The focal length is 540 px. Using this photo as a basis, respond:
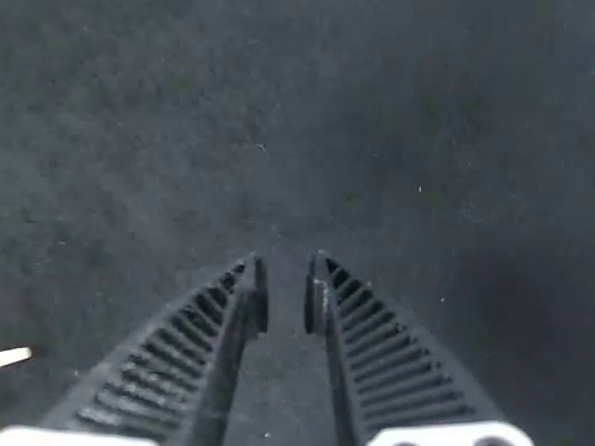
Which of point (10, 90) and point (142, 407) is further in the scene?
point (10, 90)

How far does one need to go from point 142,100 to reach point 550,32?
151 mm

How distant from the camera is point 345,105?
194mm

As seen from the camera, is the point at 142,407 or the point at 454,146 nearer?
the point at 142,407

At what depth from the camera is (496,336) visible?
0.183 m

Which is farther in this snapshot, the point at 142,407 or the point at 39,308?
the point at 39,308

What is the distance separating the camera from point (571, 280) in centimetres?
18.2

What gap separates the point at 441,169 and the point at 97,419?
0.464 ft

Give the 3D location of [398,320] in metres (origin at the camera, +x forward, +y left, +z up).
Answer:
(0.104, -0.020, -0.019)

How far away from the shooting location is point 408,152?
0.190 metres

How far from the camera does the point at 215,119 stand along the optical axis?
7.82 inches

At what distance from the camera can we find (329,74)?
0.196 m

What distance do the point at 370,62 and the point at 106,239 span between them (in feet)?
0.380

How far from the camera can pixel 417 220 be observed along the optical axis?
18.8 cm

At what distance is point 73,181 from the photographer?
0.203 metres

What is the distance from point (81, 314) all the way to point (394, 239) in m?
0.115

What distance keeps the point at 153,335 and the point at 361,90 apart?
0.410 ft

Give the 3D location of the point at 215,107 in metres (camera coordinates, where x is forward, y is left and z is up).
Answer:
(0.199, 0.030, 0.043)

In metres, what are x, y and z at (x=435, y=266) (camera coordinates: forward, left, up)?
(0.186, -0.048, -0.015)

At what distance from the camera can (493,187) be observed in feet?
0.611

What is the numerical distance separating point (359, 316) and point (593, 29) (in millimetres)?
152
